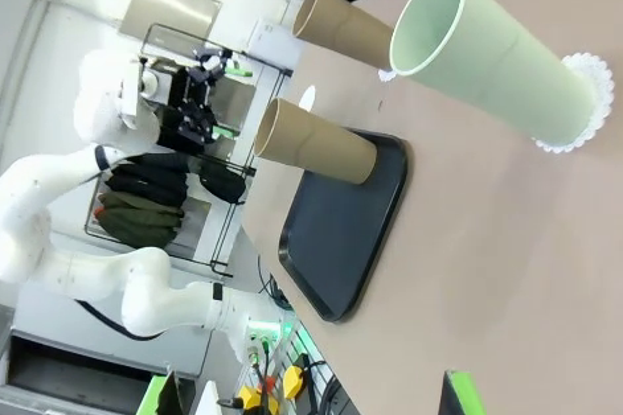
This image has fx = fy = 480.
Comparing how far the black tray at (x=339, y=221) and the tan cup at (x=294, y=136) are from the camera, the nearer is the tan cup.
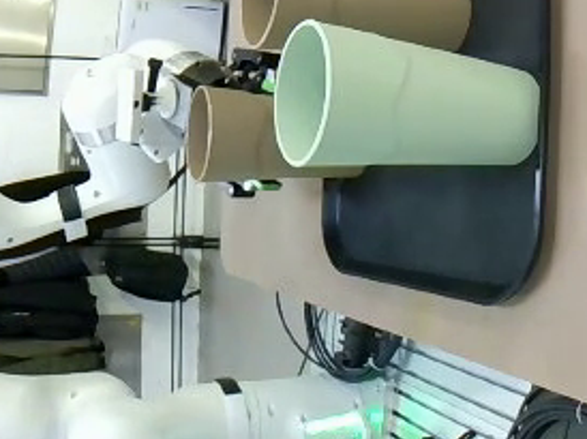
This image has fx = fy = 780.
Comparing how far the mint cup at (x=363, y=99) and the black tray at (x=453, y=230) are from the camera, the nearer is the mint cup.
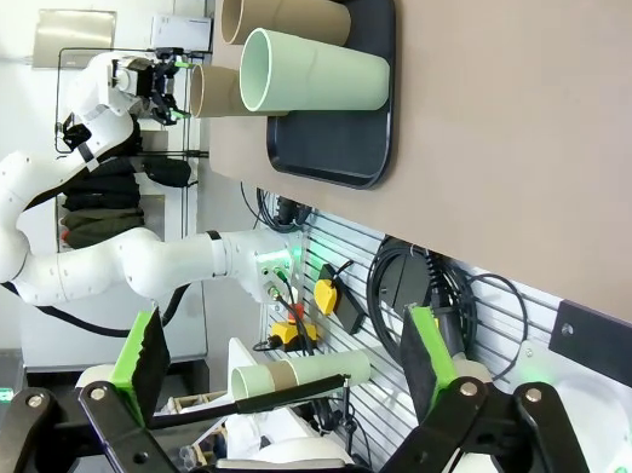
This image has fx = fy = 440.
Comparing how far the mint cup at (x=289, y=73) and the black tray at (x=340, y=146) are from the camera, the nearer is the mint cup.
